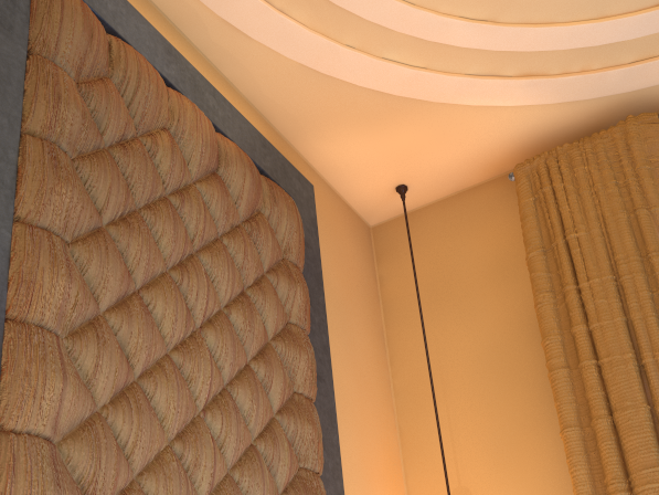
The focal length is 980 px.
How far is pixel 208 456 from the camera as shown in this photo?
2835 millimetres

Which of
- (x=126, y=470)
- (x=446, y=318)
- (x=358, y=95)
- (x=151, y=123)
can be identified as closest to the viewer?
(x=126, y=470)

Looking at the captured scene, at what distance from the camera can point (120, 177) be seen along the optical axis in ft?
9.77

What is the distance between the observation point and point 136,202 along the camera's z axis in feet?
10.0

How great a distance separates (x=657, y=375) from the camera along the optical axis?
12.4ft

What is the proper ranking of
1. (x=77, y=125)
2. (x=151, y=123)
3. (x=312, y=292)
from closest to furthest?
(x=77, y=125) < (x=151, y=123) < (x=312, y=292)

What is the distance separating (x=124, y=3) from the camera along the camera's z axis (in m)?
3.49

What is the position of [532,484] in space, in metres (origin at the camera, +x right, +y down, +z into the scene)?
(0.85, 0.99, 4.02)

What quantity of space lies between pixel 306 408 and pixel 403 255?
1574 millimetres

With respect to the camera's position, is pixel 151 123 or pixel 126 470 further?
pixel 151 123

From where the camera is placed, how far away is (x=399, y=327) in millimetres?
4734

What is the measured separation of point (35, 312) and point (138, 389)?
0.40m

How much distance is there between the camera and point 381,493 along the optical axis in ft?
13.3

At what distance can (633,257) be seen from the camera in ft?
13.3

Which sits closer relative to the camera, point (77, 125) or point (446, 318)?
point (77, 125)

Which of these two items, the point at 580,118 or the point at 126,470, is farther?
the point at 580,118

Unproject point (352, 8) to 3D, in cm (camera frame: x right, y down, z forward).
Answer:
(9, -91, 387)

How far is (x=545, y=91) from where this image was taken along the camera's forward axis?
4.35 m

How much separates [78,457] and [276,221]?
169 cm

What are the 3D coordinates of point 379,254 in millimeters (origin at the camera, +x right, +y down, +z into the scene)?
(254, 38, 5005)

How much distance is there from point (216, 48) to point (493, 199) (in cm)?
158

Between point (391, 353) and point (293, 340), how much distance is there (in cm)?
116

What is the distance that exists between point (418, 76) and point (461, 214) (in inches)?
35.4
